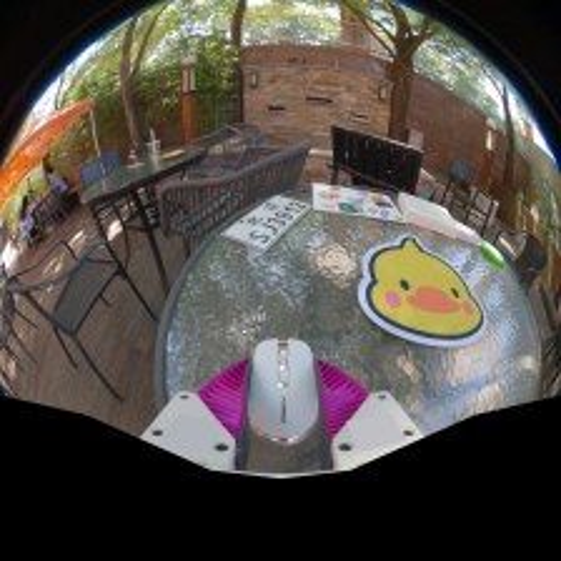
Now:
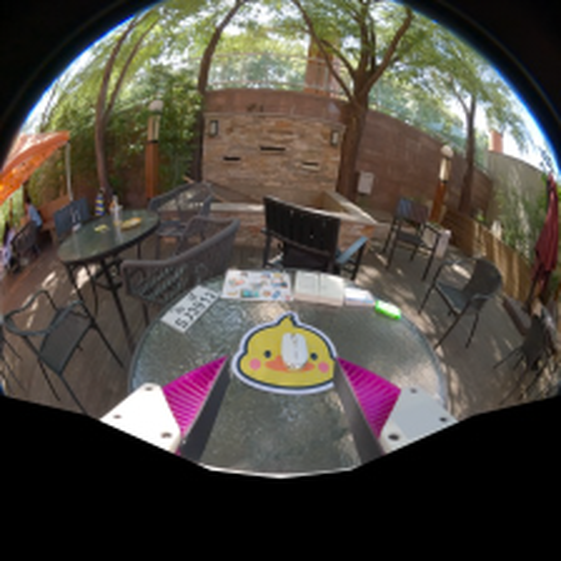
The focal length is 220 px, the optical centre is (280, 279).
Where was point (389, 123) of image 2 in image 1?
[434, 88]
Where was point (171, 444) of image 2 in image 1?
on the gripper
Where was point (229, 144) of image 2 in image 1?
[272, 94]
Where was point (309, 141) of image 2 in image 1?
[357, 94]
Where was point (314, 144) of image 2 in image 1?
[362, 97]
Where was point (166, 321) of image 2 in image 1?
[232, 236]
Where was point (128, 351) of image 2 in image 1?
[164, 299]
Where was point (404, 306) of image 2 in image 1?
hidden
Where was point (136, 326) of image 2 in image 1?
[175, 274]
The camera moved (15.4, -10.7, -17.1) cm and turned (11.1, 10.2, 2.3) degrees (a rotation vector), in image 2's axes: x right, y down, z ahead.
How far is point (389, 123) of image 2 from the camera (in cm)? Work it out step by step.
In image 1: (434, 88)
Lens distortion: too large to triangulate
Estimated depth ≈ 325.6 cm
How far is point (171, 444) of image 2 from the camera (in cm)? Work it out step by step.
In image 1: it moves with the camera, so can't triangulate
Estimated depth ≈ 5.7 cm
